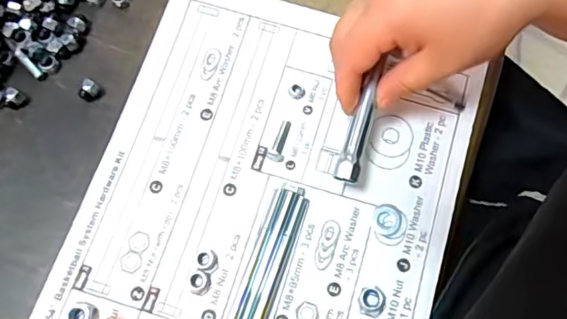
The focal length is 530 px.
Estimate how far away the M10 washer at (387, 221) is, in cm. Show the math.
Endpoints: (389, 204), (389, 238)
True size ≈ 2.2 cm
Apparent size = 238 − 204 = 34 px
Distance = focal length × true size ÷ apparent size = 530 × 2.2 ÷ 34 = 34.3 cm
